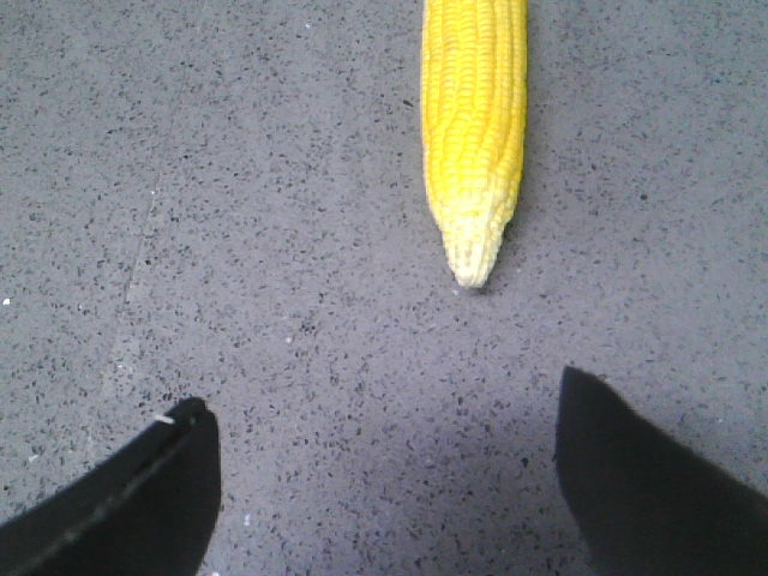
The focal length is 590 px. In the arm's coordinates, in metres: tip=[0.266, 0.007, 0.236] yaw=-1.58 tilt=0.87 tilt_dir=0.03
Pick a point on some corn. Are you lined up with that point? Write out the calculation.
Corn: at (473, 41)
Where the gripper would land, going straight down: (413, 517)
Gap right in the picture: about 0.038 m
Gap up in the picture: about 0.195 m
Picture right, in the arm's axes = (cos(yaw), sin(yaw)) = (cos(-1.58), sin(-1.58)) = (-0.009, -1.000)
Picture up, in the arm's axes = (-sin(yaw), cos(yaw)) = (1.000, -0.009)
Move = gap right * picture right + gap up * picture up = 0.038 * (-0.009, -1.000) + 0.195 * (1.000, -0.009) = (0.195, -0.040) m
Goal = tip + move = (0.266, 0.007) + (0.195, -0.040) = (0.461, -0.033) m
Distance to move = sqrt(0.195^2 + (-0.040)^2) = 0.199 m
Lined up (within 0.02 m)? 0.199 >= 0.02, so no
